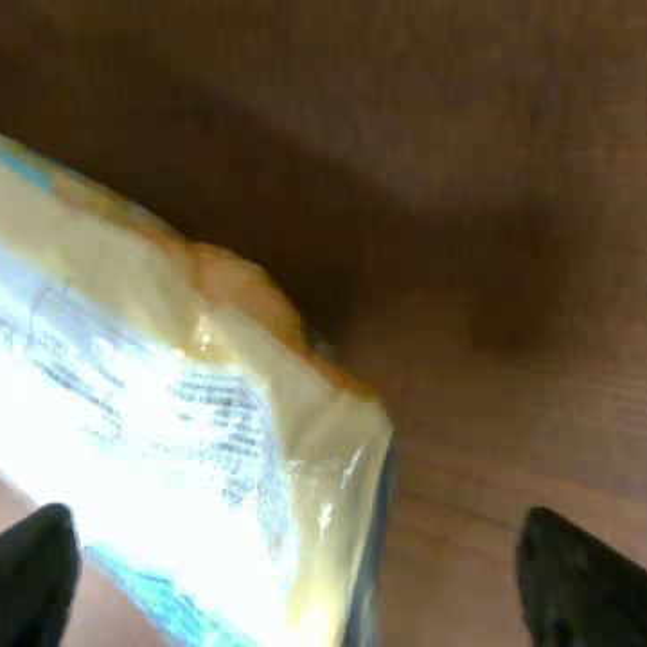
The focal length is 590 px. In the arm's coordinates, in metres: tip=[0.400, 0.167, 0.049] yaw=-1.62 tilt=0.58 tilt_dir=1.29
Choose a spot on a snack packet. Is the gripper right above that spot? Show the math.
Snack packet: pixel (159, 410)
Going straight down, the gripper lands at: (321, 508)
Offset right in the picture ~ -0.040 m
Offset up in the picture ~ 0.007 m
Picture right, in the arm's axes = (cos(yaw), sin(yaw)) = (cos(-1.62), sin(-1.62)) = (-0.049, -0.999)
Picture up, in the arm's axes = (-sin(yaw), cos(yaw)) = (0.999, -0.049)
Move = offset right * picture right + offset up * picture up = -0.040 * (-0.049, -0.999) + 0.007 * (0.999, -0.049) = (0.009, 0.040) m
New position = tip + move = (0.400, 0.167) + (0.009, 0.040) = (0.409, 0.207) m
Length of the move = sqrt(0.009**2 + 0.040**2) = 0.041 m
Lined up (within 0.02 m)? 0.041 >= 0.02, so no
